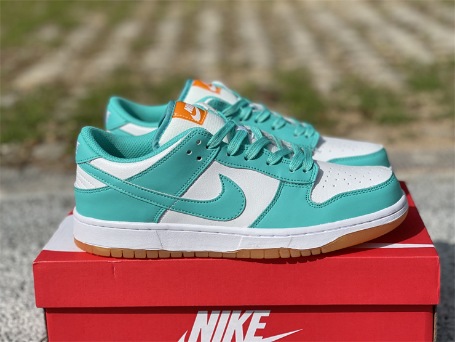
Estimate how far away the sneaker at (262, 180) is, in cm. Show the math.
Opposite edges: (75, 193), (405, 193)
Actual span across the line of sight ≈ 29.2 cm
Span in pixels = 405 − 75 = 330 px
Focal length ≈ 840 px
Depth = focal length × actual span ÷ span in pixels = 840 × 29.2 ÷ 330 = 74.3 cm
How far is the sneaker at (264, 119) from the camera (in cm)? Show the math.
Opposite edges: (106, 108), (382, 146)
Actual span across the line of sight ≈ 28.3 cm
Span in pixels = √((382 − 106)² + (146 − 108)²) = 279 px
Depth = focal length × actual span ÷ span in pixels = 840 × 28.3 ÷ 279 = 85.2 cm
